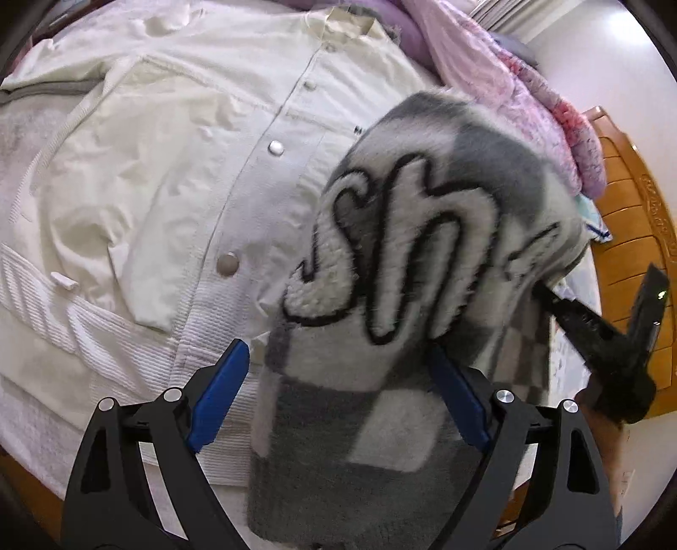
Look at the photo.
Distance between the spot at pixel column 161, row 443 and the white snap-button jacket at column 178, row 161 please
about 193 mm

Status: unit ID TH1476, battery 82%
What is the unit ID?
TH1476

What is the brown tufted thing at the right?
A headboard

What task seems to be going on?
Grippers are handling clothes on a bed, perhaps to fold or sort them.

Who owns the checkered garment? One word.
Unknown

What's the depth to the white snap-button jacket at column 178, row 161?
about 163 mm

